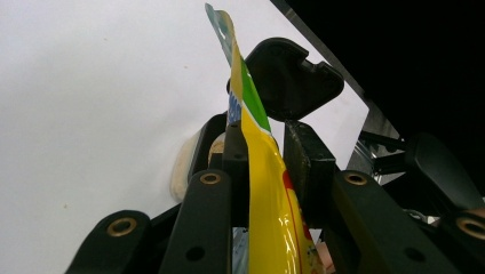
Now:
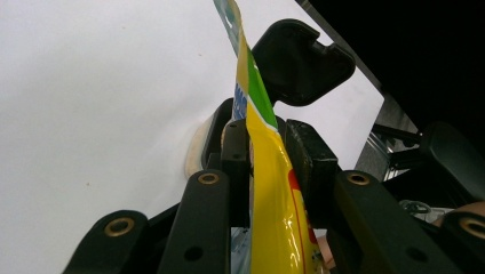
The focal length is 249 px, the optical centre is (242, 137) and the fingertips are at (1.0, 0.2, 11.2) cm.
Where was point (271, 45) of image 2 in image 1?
[259, 62]
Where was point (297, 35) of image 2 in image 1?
[286, 54]
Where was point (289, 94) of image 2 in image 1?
[278, 110]
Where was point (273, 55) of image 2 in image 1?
[261, 72]
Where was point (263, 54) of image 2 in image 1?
[252, 70]
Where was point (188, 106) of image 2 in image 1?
[174, 121]
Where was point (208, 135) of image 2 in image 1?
[196, 150]
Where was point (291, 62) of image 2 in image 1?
[279, 79]
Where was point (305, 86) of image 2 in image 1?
[294, 102]
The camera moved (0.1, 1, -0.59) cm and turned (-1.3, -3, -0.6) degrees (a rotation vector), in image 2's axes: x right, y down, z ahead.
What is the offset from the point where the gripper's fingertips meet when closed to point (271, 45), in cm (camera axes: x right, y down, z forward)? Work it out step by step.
Match in image 1: (259, 62)
Lens distortion: small
Without the rotation = (259, 62) rotated by (1.3, 3, 0.6) degrees = (273, 56)
Disparity in y = 56 - 45 = 11 px
Pixels from centre = 56 - 137 = -81 px
Depth = (focal length * move down - pixels from centre * move ahead) / disparity = (249 * 1 - (-81) * (-0.59)) / 11 = (249 - 47.79) / 11 = 201.21 / 11 = 18.3 cm
Right of the camera = (x - centre x) * depth / focal length = (271 - 242) * 18.3 / 249 = 2.1 cm
Down from the camera = (y - centre y) * depth / focal length = (45 - 137) * 18.3 / 249 = -6.8 cm
From the fingertips = (right, down, depth) - fingertips = (2.1, -6.8, 18.3) - (1.0, 0.2, 11.2) = (1.1, -7.0, 7.1) cm
Between the fingers? no
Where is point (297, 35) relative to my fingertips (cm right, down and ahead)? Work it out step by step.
Match in image 1: (286, 54)
Lens distortion: small
Without the rotation = (286, 54) rotated by (1.3, 3, 0.6) degrees = (301, 47)
Disparity in y = 47 - 35 = 12 px
Pixels from centre = 47 - 137 = -90 px
Depth = (focal length * move down - pixels from centre * move ahead) / disparity = (249 * 1 - (-90) * (-0.59)) / 12 = (249 - 53.1) / 12 = 195.9 / 12 = 16.3 cm
Right of the camera = (x - centre x) * depth / focal length = (297 - 242) * 16.3 / 249 = 3.6 cm
Down from the camera = (y - centre y) * depth / focal length = (35 - 137) * 16.3 / 249 = -6.7 cm
From the fingertips = (right, down, depth) - fingertips = (3.6, -6.7, 16.3) - (1.0, 0.2, 11.2) = (2.6, -6.9, 5.1) cm
Between the fingers? no
